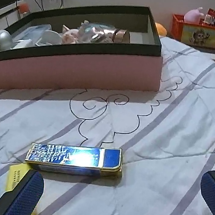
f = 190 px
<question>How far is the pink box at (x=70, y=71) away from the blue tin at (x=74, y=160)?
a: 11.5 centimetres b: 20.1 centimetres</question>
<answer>a: 11.5 centimetres</answer>
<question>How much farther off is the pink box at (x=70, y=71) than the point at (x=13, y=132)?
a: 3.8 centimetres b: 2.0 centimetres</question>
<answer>a: 3.8 centimetres</answer>
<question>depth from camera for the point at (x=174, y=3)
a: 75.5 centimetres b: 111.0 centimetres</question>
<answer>b: 111.0 centimetres</answer>
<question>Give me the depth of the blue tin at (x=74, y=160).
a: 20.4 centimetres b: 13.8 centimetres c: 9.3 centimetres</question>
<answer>b: 13.8 centimetres</answer>
